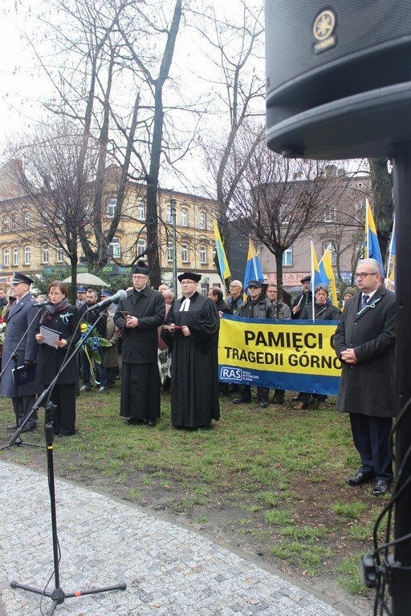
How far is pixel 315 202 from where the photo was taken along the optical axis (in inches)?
426

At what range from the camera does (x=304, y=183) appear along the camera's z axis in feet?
35.0

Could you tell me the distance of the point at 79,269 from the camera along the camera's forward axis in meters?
20.1

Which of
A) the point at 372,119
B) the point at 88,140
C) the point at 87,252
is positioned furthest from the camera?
the point at 87,252

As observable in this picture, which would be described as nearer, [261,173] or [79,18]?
[261,173]

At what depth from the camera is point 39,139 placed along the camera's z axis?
12672 millimetres

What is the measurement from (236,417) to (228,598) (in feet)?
16.8

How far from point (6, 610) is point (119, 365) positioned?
346 inches

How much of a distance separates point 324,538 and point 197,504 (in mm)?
1171

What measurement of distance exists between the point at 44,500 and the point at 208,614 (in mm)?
2328

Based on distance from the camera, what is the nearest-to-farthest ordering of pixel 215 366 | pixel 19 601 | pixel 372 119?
pixel 372 119, pixel 19 601, pixel 215 366

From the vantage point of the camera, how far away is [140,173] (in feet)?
51.0

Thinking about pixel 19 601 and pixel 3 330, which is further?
pixel 3 330

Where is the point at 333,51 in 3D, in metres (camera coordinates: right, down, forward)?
(0.38, -0.75, 1.55)

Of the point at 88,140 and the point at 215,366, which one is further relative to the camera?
the point at 88,140

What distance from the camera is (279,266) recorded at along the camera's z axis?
455 inches

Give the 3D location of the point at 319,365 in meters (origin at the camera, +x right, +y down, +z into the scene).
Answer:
(1.77, 0.89, 8.15)

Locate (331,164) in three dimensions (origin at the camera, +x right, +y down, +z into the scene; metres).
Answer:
(2.83, -3.20, 11.80)

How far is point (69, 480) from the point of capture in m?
5.26

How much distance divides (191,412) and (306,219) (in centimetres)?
535

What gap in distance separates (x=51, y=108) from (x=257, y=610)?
15.0 metres

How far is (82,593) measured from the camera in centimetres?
307

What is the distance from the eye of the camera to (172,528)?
159 inches
